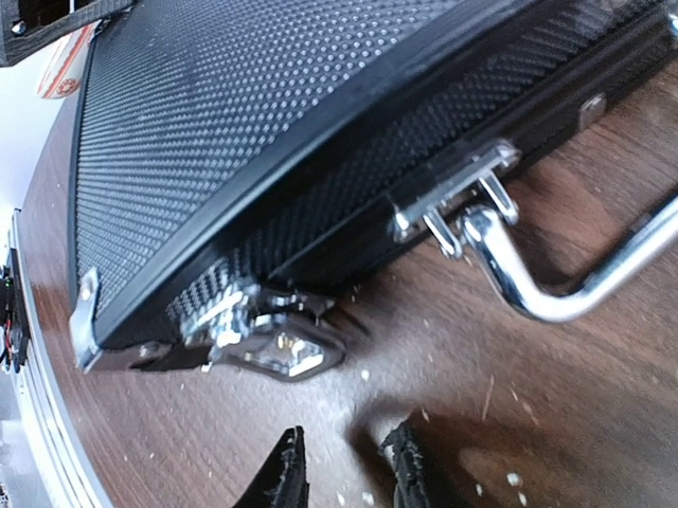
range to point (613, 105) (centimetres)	8.0
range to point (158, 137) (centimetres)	7.2
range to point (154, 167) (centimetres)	7.0
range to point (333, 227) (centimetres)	7.1
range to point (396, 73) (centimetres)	4.6
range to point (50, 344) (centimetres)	24.1
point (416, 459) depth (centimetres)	7.1
